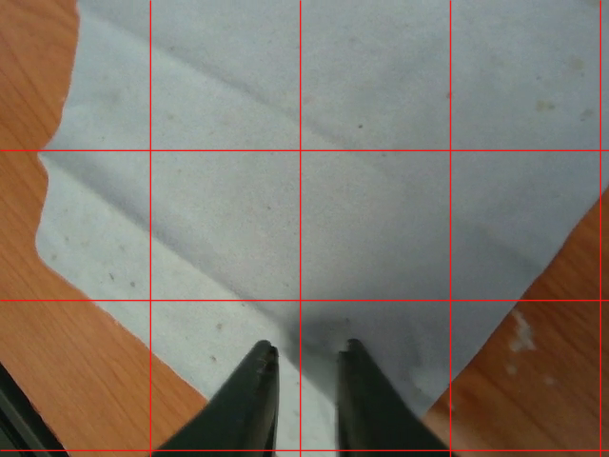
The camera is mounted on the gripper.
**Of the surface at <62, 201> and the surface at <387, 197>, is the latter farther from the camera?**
no

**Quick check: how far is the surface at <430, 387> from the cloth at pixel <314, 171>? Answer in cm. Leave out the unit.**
5.9

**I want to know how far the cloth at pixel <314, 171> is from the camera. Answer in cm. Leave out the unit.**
9.0

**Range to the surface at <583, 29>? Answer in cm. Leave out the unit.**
6.6

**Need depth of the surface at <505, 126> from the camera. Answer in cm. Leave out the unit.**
7.3

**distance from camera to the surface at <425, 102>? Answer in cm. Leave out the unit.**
7.7

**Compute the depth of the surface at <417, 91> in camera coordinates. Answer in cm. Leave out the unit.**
7.8

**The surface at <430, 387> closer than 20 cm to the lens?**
yes

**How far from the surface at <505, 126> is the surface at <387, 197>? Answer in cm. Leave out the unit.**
2.7

